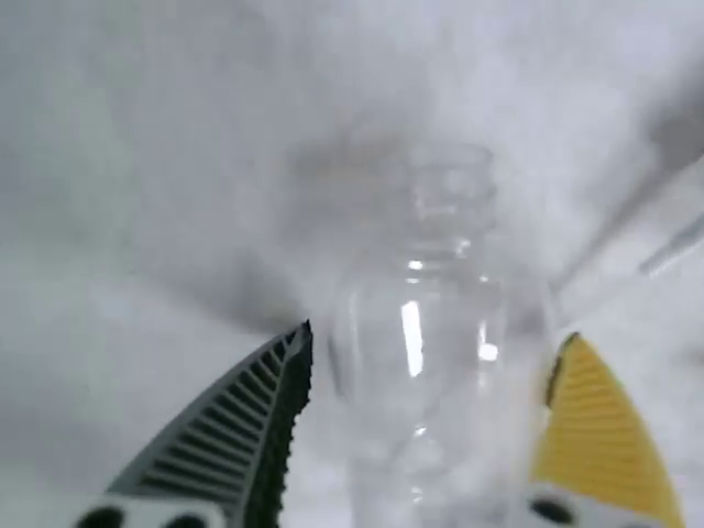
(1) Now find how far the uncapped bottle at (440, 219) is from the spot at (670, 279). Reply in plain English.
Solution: The estimated distance from the uncapped bottle at (440, 219) to the spot at (670, 279) is 57 mm.
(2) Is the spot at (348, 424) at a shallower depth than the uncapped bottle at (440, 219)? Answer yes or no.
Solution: No
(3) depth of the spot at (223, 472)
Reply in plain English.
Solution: The distance between the lens and the spot at (223, 472) is 83 mm.
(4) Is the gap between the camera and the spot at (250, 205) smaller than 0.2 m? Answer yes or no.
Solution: Yes
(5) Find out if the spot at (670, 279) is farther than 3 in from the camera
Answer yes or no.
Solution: Yes
